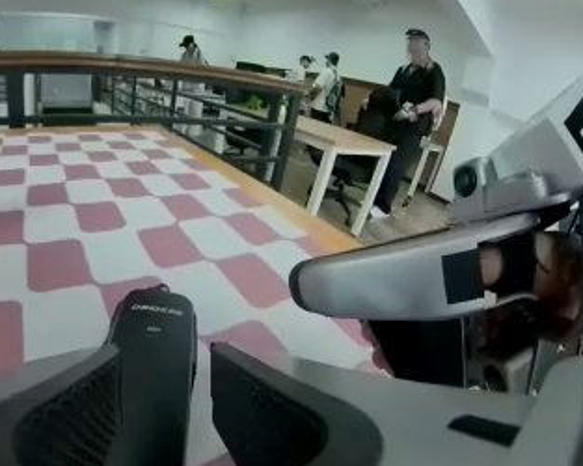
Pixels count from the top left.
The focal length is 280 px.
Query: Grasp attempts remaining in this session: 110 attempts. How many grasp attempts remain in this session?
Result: There are 110 grasp attempts remaining in this session.
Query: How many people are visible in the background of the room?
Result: Four people
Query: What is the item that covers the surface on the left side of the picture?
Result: A pink and white checkered tablecloth
Query: By how much does the camera's distance to the surface at (142,189) exceed its distance to the surface at (110,261)?
Result: The surface at (142,189) is farther by 6 inches.
Query: Is the point @ (153,416) nearer the camera than the surface at (155,219), or is it the reverse?
Result: Looks like the point @ (153,416).
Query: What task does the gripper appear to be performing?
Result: The gripper appears to be grasping an elongated black object.
